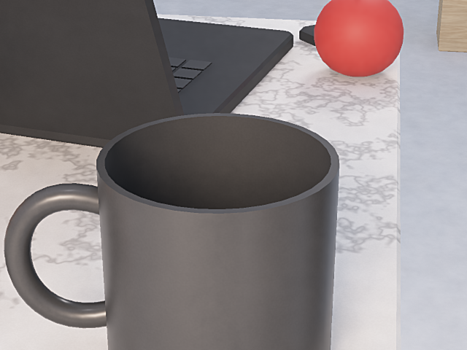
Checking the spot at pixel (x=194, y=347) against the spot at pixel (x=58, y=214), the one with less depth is the spot at pixel (x=194, y=347).
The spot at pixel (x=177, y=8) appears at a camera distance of 3543 mm.
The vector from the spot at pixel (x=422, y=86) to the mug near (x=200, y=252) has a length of 2563 mm.
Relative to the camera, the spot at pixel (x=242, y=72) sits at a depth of 669 mm.
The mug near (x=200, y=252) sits 327 mm from the camera.
